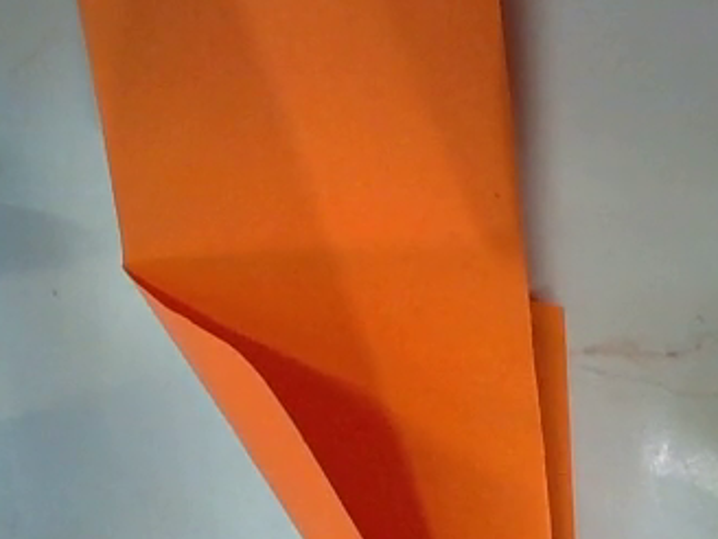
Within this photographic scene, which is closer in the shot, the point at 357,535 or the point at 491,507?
the point at 491,507

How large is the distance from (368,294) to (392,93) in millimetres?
31

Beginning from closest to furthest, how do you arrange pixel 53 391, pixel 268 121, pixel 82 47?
pixel 268 121, pixel 82 47, pixel 53 391

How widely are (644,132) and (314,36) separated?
0.055 m

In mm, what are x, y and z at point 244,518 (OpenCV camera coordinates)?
(-24, 52, 180)

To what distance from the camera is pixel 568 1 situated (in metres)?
0.101

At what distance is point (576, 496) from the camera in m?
0.114

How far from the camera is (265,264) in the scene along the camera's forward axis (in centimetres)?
15.1

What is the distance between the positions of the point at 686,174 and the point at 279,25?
0.070 metres

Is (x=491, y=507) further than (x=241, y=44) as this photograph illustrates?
No

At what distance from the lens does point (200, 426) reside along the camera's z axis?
0.609 feet

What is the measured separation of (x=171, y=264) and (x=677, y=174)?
10.7 centimetres

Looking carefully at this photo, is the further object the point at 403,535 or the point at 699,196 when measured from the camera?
the point at 403,535

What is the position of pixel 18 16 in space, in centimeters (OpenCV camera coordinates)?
(-7.8, -5.9, 21.2)

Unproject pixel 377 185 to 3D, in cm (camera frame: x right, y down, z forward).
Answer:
(0.3, -1.2, 12.8)

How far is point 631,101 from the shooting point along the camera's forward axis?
0.097 m

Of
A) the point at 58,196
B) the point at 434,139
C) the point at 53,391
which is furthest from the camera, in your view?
the point at 53,391

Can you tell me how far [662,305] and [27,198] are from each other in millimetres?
177

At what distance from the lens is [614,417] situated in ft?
0.351

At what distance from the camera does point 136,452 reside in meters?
0.211

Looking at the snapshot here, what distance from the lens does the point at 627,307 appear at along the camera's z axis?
10.3 centimetres

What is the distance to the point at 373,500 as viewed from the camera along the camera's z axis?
0.142m

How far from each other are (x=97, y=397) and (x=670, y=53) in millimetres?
172
